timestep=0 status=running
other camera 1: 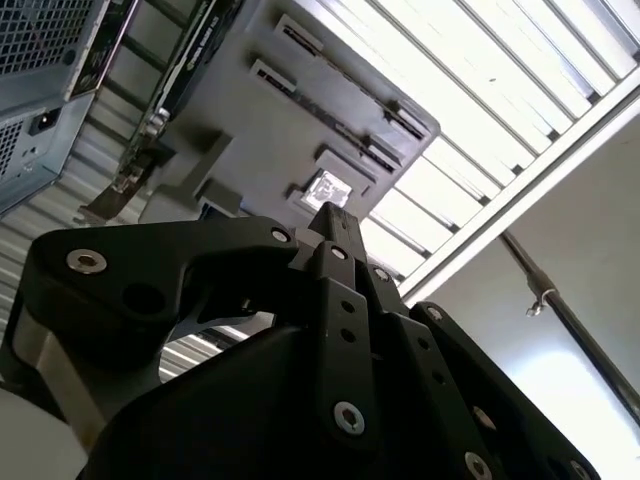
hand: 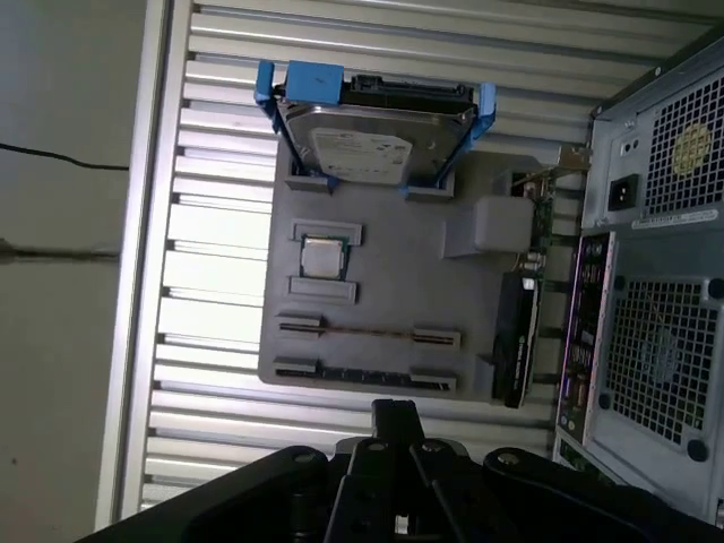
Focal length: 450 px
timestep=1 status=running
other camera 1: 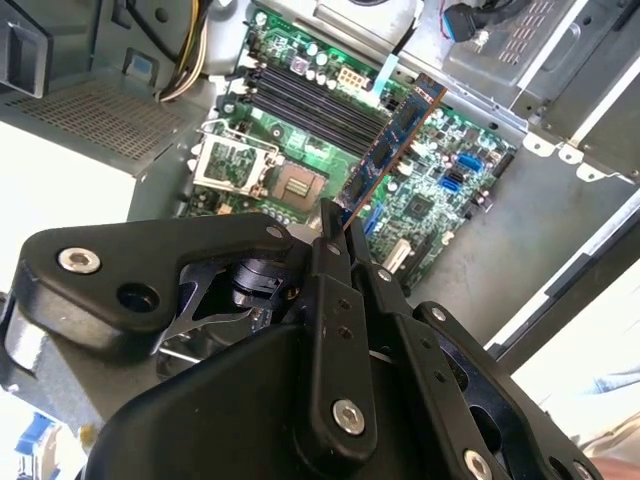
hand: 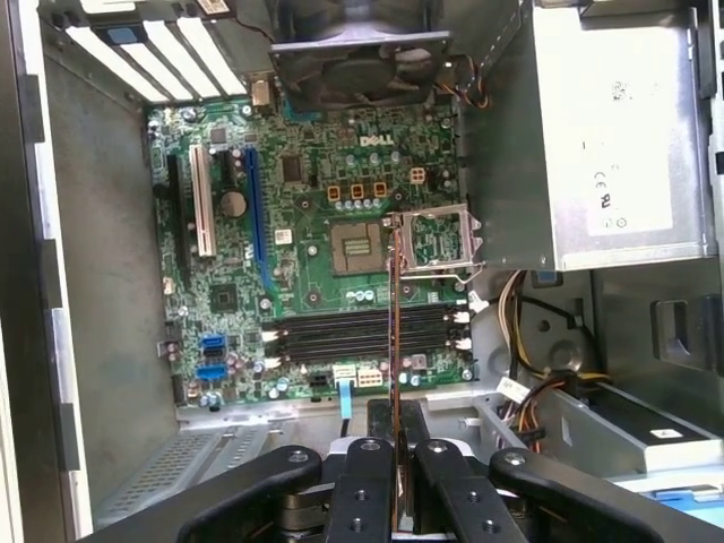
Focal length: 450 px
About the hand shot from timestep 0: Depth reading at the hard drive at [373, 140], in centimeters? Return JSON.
{"estimate_cm": 25.6}
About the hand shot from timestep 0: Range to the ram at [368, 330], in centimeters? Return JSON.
{"estimate_cm": 36.6}
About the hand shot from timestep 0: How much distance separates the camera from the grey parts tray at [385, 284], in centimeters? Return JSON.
{"estimate_cm": 36.6}
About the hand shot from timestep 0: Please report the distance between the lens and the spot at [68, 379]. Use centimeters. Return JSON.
{"estimate_cm": 115.9}
